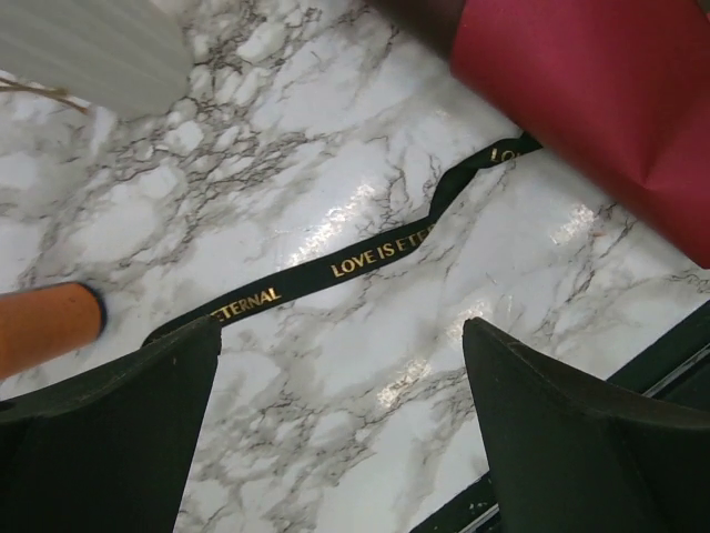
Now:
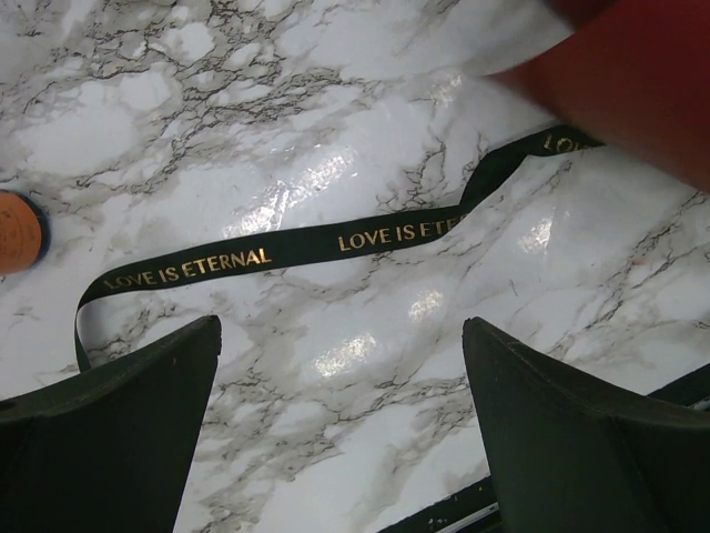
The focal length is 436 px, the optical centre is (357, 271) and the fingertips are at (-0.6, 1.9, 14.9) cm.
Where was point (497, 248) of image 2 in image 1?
[468, 247]
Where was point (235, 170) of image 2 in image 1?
[238, 229]
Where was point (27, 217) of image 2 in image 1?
[87, 299]
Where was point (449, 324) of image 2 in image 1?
[443, 322]
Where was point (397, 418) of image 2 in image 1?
[416, 413]
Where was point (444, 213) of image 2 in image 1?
[414, 227]
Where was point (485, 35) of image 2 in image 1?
[415, 74]
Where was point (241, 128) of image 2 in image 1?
[236, 194]
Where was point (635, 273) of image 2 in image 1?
[599, 244]
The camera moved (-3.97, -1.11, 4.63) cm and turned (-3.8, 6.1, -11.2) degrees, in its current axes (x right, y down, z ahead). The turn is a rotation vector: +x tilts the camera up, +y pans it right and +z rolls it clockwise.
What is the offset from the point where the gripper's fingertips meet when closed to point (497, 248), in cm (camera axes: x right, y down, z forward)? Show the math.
In image 1: (468, 247)
Lens distortion: small
Corrected for the turn = (468, 247) rotated by (3.8, -6.1, 11.2) degrees = (426, 236)
Shift in x = 426 − 497 = -71 px
Pixels from centre = 426 − 357 = 69 px
Depth = (focal length × move right − pixels from centre × move ahead) / shift = (436 × (-3.97) − 69 × 4.63) / (-71) = (-1730.92 − 319.47) / (-71) = -2050.39 / (-71) = 28.9 cm
Right of the camera = (x − centre x) × depth / focal length = (497 − 357) × 28.9 / 436 = 9.3 cm
Down from the camera = (y − centre y) × depth / focal length = (248 − 271) × 28.9 / 436 = -1.5 cm
Offset = (right, down, depth) − fingertips = (9.3, -1.5, 28.9) − (-0.6, 1.9, 14.9) = (9.9, -3.4, 14.0) cm
Between the fingers? no
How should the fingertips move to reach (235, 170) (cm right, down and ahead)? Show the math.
In image 1: (238, 229)
Lens distortion: small
Corrected for the turn = (238, 229) rotated by (3.8, -6.1, 11.2) degrees = (199, 170)
Shift in x = 199 − 235 = -36 px
Pixels from centre = 199 − 357 = -158 px
Depth = (focal length × move right − pixels from centre × move ahead) / shift = (436 × (-3.97) − (-158) × 4.63) / (-36) = (-1730.92 − (-731.54)) / (-36) = -999.38 / (-36) = 27.8 cm
Right of the camera = (x − centre x) × depth / focal length = (235 − 357) × 27.8 / 436 = -7.8 cm
Down from the camera = (y − centre y) × depth / focal length = (170 − 271) × 27.8 / 436 = -6.4 cm
Offset = (right, down, depth) − fingertips = (-7.8, -6.4, 27.8) − (-0.6, 1.9, 14.9) = (-7.2, -8.3, 12.9) cm
Between the fingers? no
